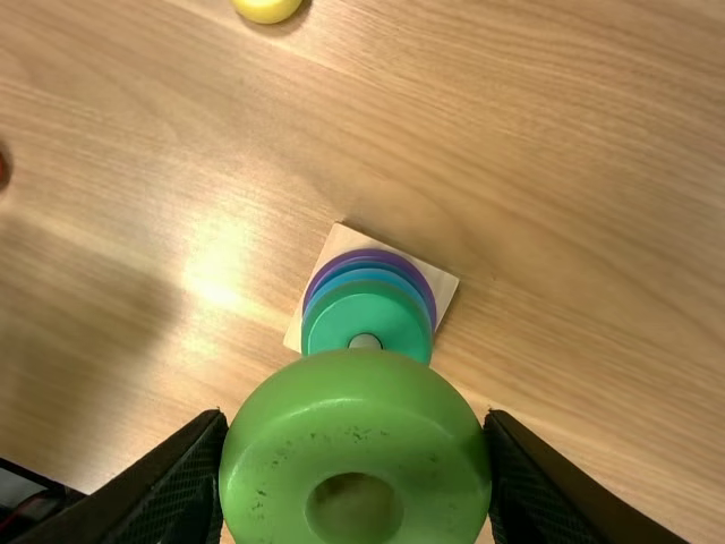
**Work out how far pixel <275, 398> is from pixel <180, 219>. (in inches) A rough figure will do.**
About 9 in.

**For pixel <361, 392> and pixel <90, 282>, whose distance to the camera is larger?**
Pixel <90, 282>.

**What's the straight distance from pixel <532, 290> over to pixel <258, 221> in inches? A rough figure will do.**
About 7 in.

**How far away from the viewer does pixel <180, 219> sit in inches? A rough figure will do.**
About 11 in.

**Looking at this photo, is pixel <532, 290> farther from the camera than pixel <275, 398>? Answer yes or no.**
Yes.

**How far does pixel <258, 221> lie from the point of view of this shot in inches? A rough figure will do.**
About 11 in.

